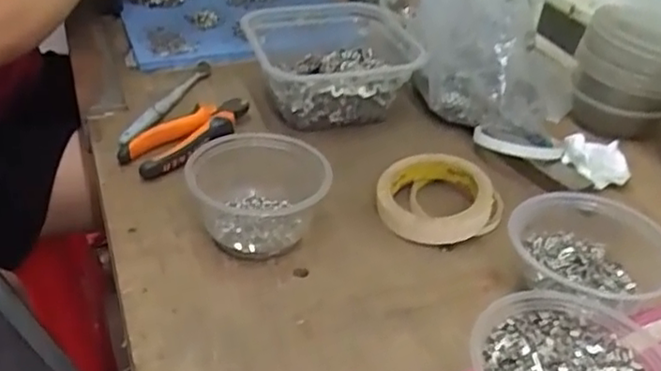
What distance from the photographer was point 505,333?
16.46 inches

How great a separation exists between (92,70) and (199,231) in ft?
1.142

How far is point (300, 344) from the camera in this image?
1.576ft

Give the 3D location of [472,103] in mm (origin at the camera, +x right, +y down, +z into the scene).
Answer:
(148, -87, 709)

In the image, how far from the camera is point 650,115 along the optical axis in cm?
71.1

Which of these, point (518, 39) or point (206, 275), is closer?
point (206, 275)

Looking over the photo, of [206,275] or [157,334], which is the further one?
[206,275]

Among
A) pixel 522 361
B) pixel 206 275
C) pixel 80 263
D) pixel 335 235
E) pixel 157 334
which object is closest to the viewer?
pixel 522 361

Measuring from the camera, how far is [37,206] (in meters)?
0.915

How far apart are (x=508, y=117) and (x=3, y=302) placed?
22.57 inches

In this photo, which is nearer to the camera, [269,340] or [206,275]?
[269,340]

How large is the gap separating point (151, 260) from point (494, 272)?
0.905ft

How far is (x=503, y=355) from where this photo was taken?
0.405m

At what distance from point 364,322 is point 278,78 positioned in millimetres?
269

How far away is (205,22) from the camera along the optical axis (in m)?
0.884

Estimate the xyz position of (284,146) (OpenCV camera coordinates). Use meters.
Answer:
(-0.040, -0.034, 0.576)

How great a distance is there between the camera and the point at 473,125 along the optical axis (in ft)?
2.347

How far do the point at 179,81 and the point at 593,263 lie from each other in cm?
48.0

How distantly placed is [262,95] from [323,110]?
0.123 m

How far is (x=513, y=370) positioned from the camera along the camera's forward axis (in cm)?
39.6

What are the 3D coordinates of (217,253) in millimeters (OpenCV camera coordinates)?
(-92, 55, 540)

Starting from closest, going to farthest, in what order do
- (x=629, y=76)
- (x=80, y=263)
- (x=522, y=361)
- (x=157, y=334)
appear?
(x=522, y=361) < (x=157, y=334) < (x=629, y=76) < (x=80, y=263)

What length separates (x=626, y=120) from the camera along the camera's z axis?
72.8 centimetres
